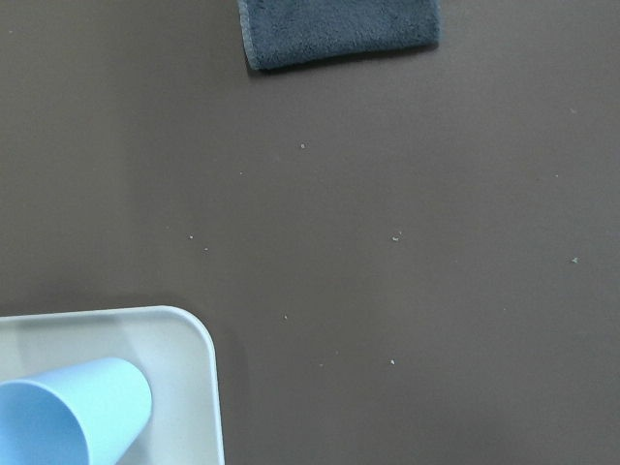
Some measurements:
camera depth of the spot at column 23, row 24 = 32 cm.
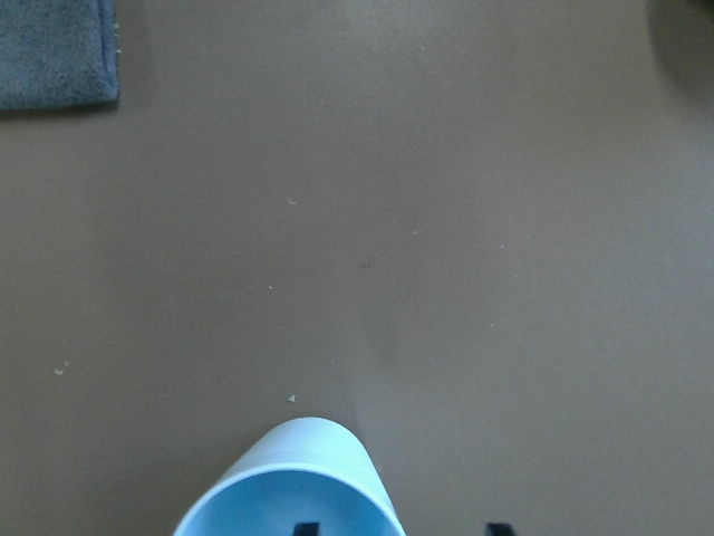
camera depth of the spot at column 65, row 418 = 23 cm.
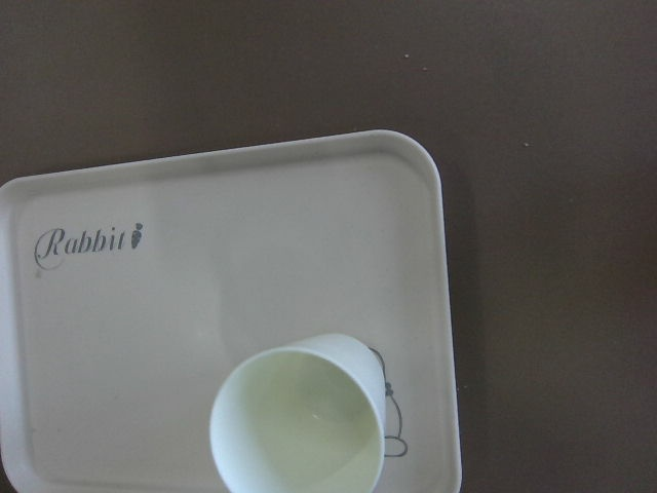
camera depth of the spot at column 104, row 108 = 32 cm.
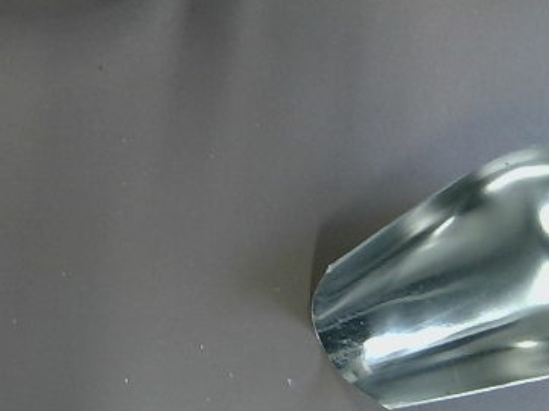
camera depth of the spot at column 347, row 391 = 33 cm.
